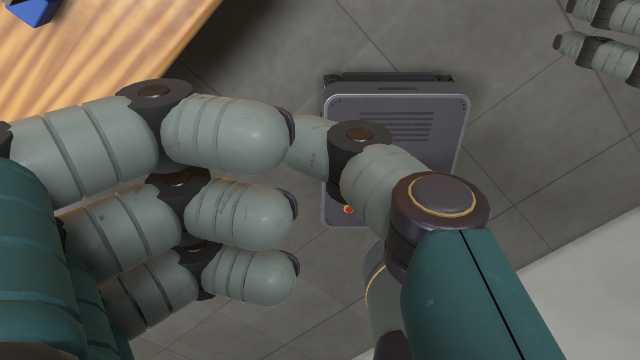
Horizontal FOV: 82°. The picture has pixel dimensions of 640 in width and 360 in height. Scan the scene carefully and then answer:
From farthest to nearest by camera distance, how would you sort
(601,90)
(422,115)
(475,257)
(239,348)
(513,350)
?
(239,348) > (601,90) > (422,115) > (475,257) > (513,350)

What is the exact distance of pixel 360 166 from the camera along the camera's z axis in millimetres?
157

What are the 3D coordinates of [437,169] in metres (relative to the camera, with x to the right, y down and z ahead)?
(0.472, -0.042, 1.492)

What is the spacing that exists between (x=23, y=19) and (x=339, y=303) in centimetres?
217.9

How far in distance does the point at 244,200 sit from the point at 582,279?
2.417 metres

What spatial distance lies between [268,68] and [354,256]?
1187 millimetres

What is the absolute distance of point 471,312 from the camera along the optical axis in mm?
95

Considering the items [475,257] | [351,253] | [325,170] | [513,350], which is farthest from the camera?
[351,253]

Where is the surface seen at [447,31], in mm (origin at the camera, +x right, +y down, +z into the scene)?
(499, -582, 1455)

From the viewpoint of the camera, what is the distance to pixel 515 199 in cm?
196.1

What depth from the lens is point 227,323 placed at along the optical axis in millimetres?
2498

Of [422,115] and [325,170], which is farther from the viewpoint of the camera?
[422,115]

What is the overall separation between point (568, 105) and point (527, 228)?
29.29 inches

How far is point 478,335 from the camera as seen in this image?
9.0cm

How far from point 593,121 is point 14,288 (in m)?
2.123

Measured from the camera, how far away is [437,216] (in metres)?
0.124

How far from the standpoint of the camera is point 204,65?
4.913ft

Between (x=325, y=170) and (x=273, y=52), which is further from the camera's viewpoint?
(x=273, y=52)

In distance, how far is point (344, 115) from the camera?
134.2 centimetres

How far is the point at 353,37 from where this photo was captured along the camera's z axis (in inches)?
57.29

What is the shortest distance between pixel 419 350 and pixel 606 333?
7.465 ft

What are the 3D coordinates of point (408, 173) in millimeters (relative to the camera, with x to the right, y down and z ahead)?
(35, -3, 146)
